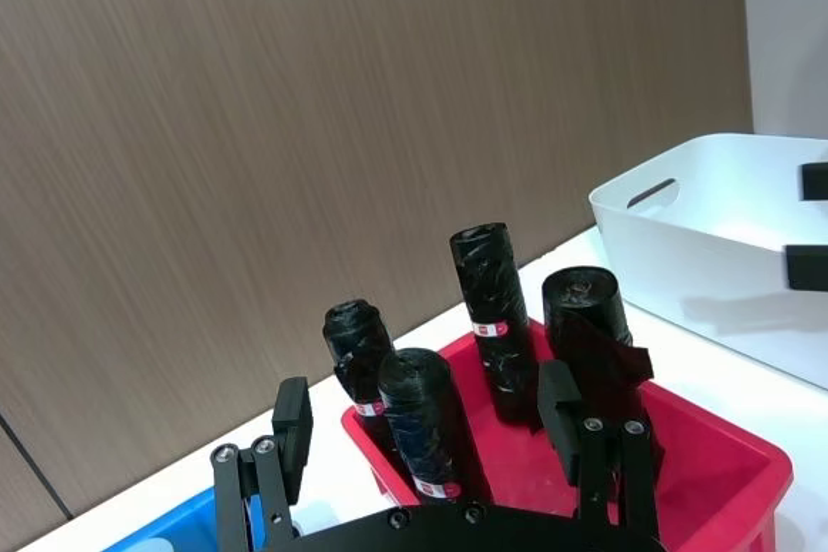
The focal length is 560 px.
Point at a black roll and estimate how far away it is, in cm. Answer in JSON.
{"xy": [432, 432], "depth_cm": 29.5}
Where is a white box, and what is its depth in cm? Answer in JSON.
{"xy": [694, 243], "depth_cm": 44.7}
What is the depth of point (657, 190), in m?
0.599
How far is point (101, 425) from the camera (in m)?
0.514
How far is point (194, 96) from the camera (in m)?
0.499
